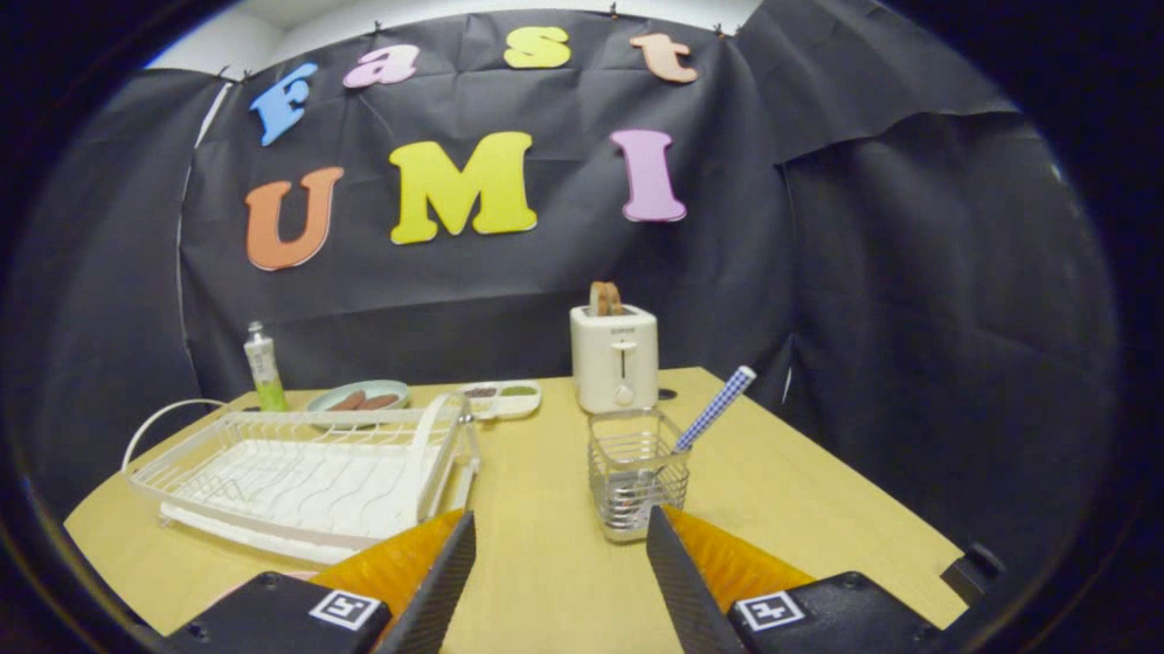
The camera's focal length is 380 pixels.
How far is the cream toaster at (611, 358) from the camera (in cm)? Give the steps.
Actual size ≈ 12.4 cm
Opposite edges: (573, 360), (657, 357)
Size in the image = √((657 − 573)² + (360 − 357)²) = 84 px
Distance from the camera = focal length × actual size / size in the image = 380 × 12.4 / 84 = 56.1 cm
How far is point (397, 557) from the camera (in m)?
0.097
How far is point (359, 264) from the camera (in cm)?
79.5
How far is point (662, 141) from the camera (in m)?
0.777
